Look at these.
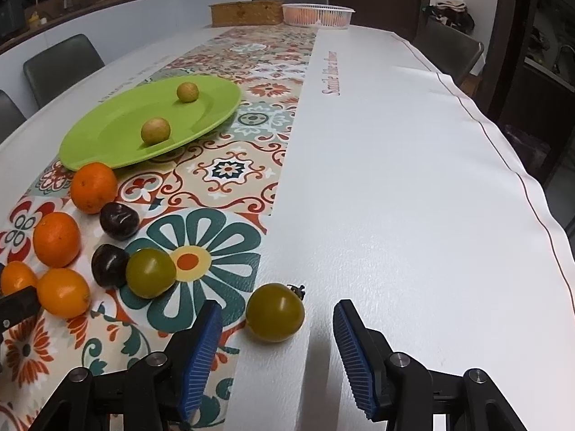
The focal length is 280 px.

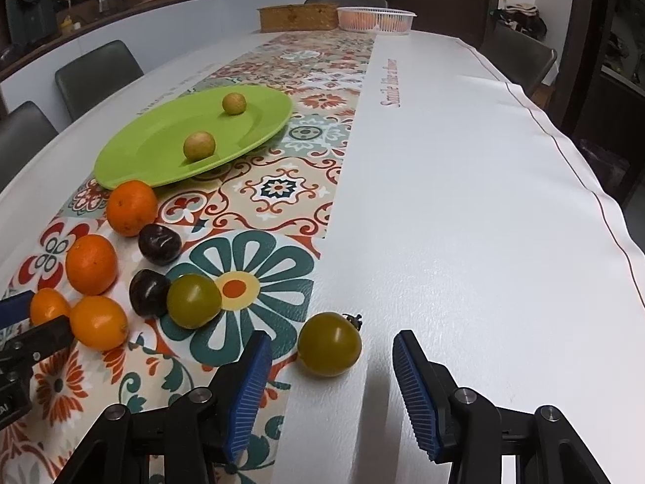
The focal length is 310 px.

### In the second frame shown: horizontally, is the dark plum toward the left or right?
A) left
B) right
A

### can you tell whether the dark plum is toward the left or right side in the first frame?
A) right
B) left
B

